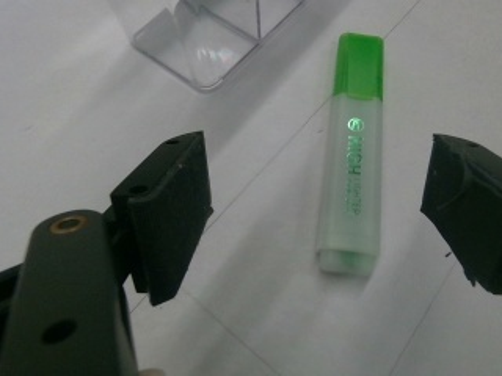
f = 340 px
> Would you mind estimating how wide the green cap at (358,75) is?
approx. 2.2 centimetres
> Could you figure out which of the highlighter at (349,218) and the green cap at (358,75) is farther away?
the green cap
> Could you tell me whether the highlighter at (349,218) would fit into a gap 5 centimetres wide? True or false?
true
